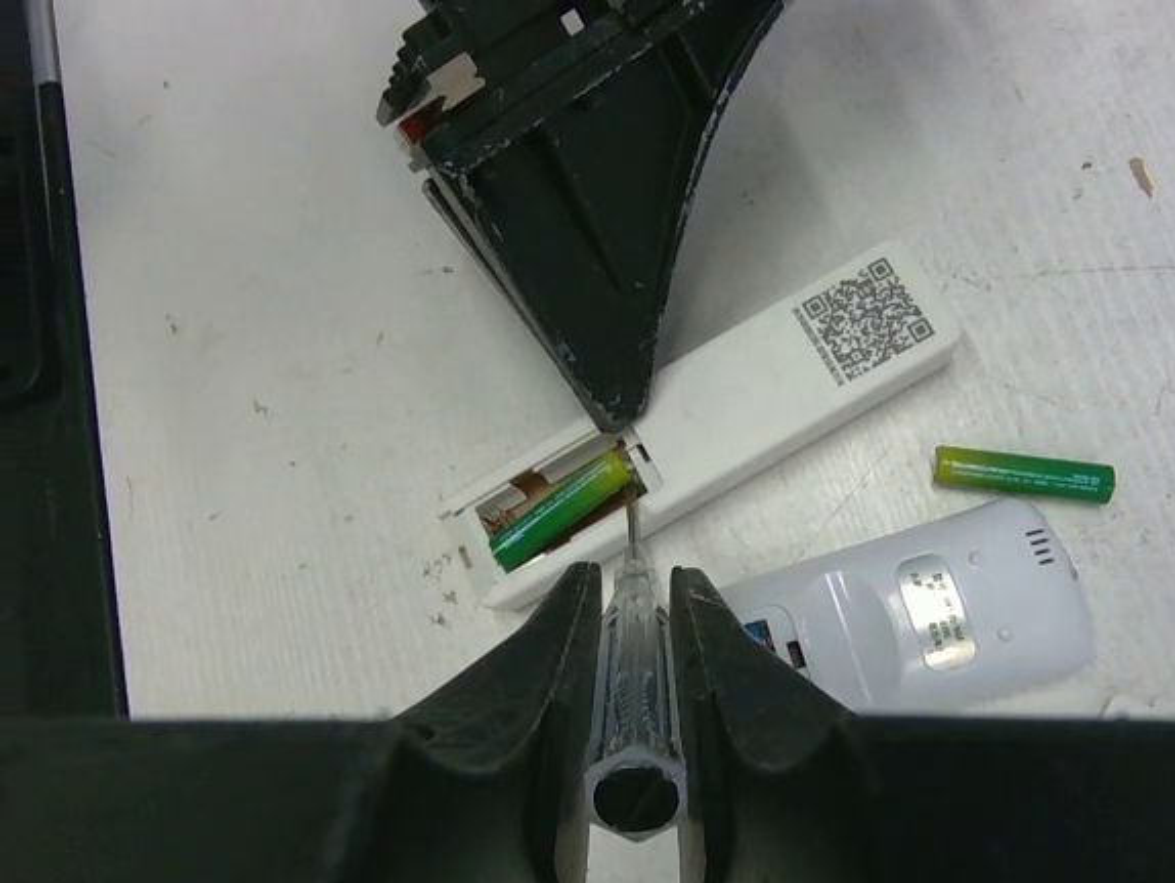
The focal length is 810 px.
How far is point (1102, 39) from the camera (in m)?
0.23
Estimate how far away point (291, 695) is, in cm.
24.9
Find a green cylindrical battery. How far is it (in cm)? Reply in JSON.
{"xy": [975, 470], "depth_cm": 20.8}
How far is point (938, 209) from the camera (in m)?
0.23
